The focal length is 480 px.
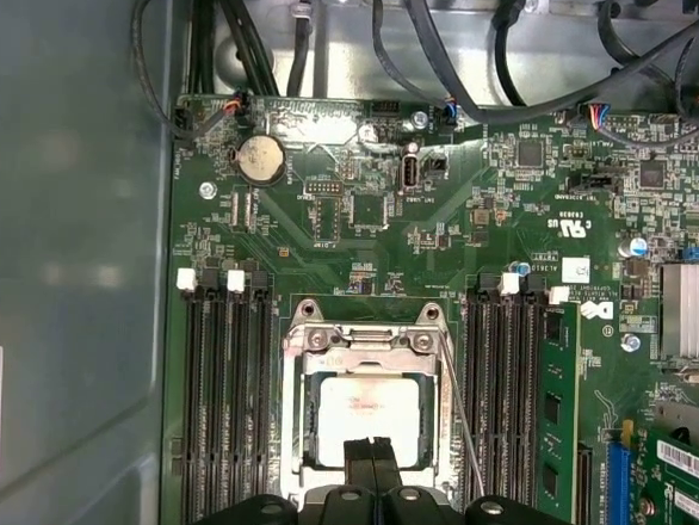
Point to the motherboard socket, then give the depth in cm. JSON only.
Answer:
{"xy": [369, 339], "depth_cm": 20.6}

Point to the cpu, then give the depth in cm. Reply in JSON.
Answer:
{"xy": [369, 413], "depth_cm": 20.2}

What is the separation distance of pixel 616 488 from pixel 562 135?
16.2cm

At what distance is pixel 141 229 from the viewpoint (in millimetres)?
186

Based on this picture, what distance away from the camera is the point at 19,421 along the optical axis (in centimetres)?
11.3

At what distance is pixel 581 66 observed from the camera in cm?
23.5

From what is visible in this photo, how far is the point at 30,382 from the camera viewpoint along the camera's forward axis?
0.384ft

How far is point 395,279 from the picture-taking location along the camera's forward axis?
214 millimetres

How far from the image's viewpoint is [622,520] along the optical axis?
0.676 ft

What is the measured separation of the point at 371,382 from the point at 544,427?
0.254 ft

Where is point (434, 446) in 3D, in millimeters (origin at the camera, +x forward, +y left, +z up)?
(204, -37, -80)

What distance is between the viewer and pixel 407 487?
11.6cm

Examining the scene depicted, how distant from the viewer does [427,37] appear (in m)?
0.161

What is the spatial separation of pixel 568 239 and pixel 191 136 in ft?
0.569

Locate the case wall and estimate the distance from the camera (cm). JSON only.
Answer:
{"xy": [57, 279], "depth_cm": 12.9}

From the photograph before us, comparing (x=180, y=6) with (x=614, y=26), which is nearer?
(x=180, y=6)

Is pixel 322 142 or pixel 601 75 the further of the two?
pixel 601 75

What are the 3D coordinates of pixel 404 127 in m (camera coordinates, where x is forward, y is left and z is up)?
(0.217, -0.025, 0.061)

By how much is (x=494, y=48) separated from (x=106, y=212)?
0.191 metres

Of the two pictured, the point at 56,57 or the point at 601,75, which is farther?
the point at 601,75
